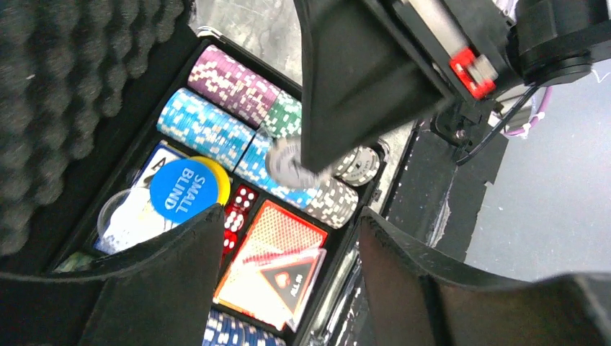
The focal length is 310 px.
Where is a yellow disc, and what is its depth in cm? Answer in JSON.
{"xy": [215, 167], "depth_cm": 25.1}
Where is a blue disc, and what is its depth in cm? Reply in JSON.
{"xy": [183, 184], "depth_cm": 23.7}
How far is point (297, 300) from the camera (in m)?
0.259
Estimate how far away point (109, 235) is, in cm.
22.6
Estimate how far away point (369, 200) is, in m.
0.292
